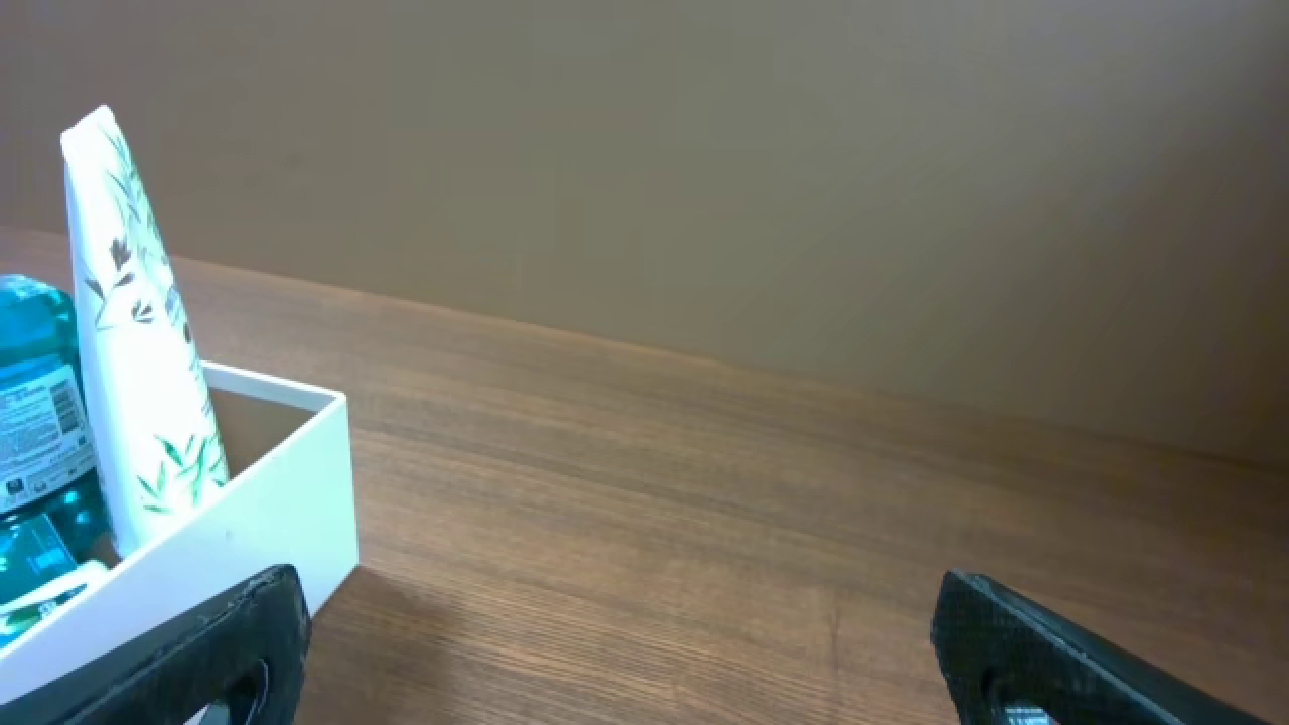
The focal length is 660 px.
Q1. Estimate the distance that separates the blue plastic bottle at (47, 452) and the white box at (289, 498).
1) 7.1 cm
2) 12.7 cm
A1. 2) 12.7 cm

